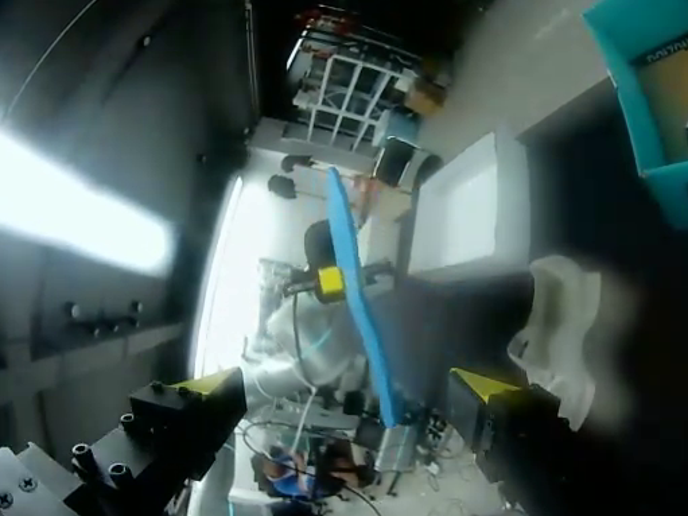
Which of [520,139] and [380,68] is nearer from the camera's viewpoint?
[520,139]

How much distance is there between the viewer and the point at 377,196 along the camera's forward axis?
4.78m

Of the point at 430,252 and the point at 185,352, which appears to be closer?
the point at 430,252

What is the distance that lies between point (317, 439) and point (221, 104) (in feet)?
15.48

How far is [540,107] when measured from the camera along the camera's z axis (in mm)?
1300

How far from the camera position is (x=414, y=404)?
6.438ft

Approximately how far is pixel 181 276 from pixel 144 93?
3.13m

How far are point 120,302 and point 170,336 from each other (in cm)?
135.4

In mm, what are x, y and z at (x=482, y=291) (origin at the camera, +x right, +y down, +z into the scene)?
(320, 76, 599)

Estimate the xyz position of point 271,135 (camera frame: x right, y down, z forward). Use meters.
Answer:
(-1.363, -2.299, 4.869)

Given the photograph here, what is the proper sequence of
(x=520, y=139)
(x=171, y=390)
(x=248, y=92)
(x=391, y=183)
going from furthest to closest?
(x=248, y=92) → (x=391, y=183) → (x=520, y=139) → (x=171, y=390)

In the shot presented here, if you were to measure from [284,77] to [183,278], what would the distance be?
3.89 metres

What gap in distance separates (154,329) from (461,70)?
520.3 cm

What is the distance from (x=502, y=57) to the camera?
5.569 feet

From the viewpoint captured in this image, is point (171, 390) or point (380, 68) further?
point (380, 68)

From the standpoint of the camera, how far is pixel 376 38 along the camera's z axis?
8.588 feet

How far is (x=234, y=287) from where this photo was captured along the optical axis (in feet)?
14.65

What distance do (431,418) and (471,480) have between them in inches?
24.07

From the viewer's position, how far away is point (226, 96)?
3.72m

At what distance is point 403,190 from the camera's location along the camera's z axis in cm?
181.6

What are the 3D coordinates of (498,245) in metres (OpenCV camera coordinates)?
(0.276, -0.024, 0.455)

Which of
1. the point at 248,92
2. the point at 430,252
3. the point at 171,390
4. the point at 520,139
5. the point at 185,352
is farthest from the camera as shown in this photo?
the point at 185,352

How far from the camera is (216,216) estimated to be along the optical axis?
4.49 meters
